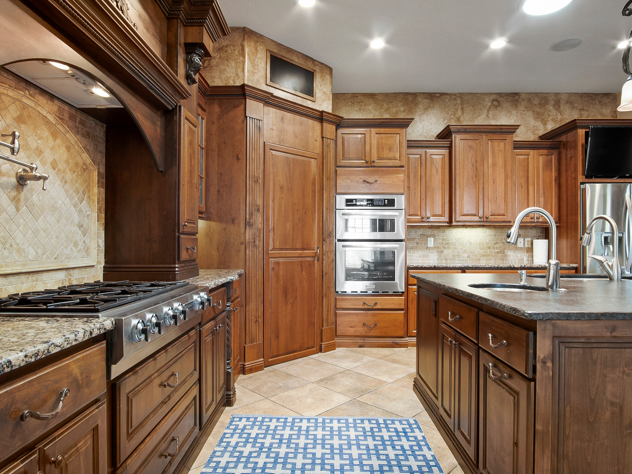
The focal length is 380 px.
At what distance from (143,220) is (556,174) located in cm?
467

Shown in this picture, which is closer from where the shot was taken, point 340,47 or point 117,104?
point 117,104

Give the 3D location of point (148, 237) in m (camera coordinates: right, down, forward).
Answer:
(-1.02, 0.00, 2.29)

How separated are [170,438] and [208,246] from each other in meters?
1.94

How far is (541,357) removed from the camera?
4.20 ft

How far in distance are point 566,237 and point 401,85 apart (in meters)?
2.69

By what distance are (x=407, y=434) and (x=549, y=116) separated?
4627 mm

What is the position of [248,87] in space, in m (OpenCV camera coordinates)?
(-0.59, -1.29, 3.26)

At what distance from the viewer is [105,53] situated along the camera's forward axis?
1.59 metres

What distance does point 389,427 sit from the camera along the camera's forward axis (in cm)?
234

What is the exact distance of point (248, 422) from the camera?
2.39 meters

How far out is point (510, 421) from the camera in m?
1.43

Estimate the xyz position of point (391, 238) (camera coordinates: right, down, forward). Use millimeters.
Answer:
(830, 14, 4163)

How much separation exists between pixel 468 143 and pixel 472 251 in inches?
54.0

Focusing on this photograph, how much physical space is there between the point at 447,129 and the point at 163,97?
3460mm

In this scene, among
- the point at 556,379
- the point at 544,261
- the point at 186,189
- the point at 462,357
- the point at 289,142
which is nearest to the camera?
the point at 556,379

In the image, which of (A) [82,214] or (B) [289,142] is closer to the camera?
(A) [82,214]

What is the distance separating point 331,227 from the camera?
13.2 feet

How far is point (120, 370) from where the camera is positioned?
114cm

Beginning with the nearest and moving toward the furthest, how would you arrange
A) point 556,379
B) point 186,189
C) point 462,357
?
point 556,379, point 462,357, point 186,189

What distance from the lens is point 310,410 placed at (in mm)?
2563

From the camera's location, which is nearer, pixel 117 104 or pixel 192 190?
pixel 117 104

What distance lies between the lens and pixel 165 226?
229 cm
